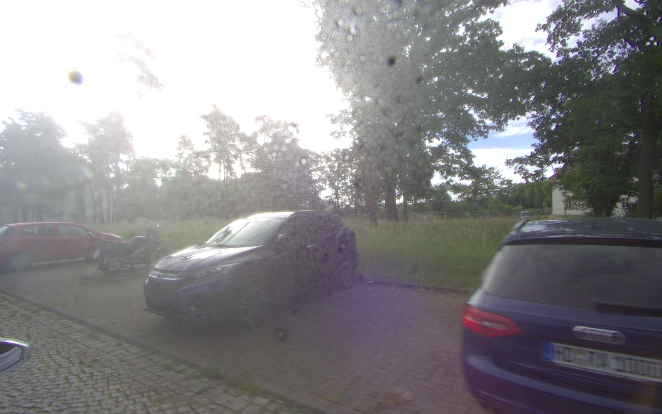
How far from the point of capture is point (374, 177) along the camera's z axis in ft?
79.6

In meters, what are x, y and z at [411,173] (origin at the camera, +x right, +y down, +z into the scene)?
(6.66, -3.14, 27.98)

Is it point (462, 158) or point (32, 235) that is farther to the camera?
point (462, 158)

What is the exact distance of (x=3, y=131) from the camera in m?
43.0

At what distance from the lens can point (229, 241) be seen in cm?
630

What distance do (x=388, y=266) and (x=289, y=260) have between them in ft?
10.4

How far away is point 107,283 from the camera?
26.7 ft

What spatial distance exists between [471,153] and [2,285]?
26.9m

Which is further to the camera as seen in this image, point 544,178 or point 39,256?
point 544,178

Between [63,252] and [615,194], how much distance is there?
151ft

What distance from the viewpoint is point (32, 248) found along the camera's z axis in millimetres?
10715

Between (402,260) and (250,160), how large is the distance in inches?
2752

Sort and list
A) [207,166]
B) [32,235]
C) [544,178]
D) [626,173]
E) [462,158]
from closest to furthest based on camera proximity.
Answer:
[32,235] < [544,178] < [462,158] < [626,173] < [207,166]

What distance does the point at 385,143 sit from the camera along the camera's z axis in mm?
23418

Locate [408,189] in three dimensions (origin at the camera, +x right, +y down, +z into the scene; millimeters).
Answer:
(7167, -2110, 31666)

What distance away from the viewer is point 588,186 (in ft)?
121

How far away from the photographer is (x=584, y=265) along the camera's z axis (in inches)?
100

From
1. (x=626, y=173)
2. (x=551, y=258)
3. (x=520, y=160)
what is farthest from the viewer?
(x=626, y=173)

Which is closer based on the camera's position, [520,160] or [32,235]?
[32,235]

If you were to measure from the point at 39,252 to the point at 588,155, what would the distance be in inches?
1844

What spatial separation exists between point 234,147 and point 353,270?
5682 cm

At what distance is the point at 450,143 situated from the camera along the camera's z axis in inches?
1097

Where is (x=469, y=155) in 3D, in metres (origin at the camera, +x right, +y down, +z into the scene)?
(11.33, -4.54, 27.72)
